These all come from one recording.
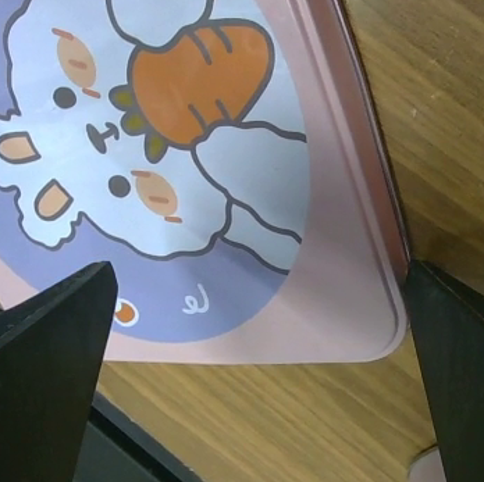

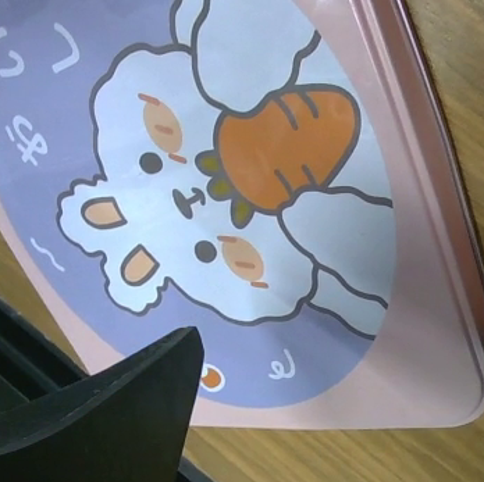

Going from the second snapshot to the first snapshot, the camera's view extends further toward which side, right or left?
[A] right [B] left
[A] right
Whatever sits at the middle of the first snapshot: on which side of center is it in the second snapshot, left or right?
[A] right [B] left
[A] right
